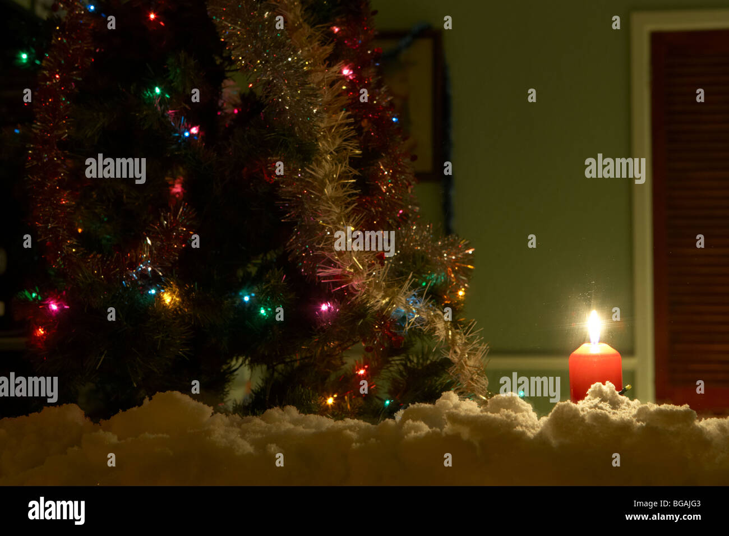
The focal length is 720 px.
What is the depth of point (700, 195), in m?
1.313
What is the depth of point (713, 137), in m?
1.320
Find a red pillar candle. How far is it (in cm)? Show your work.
Location: (593, 363)
Opposite edges: (582, 399), (596, 312)
Apparent size = sqrt((596 - 582)**2 + (399 - 312)**2) = 88 px
Real size ~ 11.3 cm
Distance from the camera = focal length * real size / apparent size = 720 * 11.3 / 88 = 92.5 cm
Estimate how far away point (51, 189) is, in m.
0.935
